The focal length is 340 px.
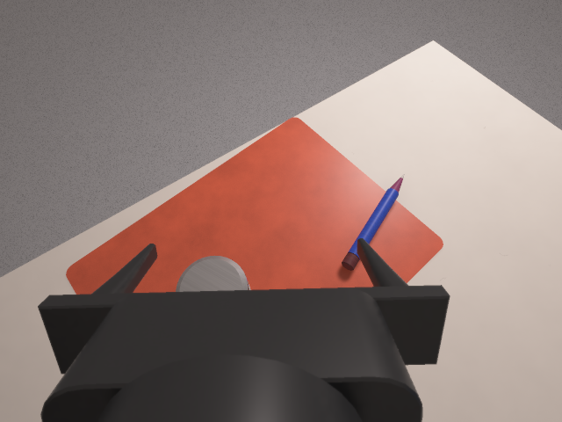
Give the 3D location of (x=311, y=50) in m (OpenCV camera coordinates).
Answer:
(0.175, -0.924, 1.953)

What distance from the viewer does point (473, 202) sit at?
426 millimetres

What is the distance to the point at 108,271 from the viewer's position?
0.391 metres

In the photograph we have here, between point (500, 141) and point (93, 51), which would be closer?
point (500, 141)

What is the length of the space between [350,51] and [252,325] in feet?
6.992

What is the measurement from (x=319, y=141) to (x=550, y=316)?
13.16 inches

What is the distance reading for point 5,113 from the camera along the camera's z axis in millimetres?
1761

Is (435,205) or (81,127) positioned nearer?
(435,205)

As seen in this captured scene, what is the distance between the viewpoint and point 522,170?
44.8cm

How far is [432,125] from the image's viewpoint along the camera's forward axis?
1.593 feet

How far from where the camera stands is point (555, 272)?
15.06 inches

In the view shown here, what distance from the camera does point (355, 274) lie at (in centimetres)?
38.5

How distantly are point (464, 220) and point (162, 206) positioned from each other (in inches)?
14.85

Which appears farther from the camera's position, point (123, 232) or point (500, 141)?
point (500, 141)

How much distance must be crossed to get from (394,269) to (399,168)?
14.3cm

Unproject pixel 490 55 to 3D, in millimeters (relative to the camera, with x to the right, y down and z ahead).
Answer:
(1180, -873, 1908)

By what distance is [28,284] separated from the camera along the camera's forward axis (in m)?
0.386
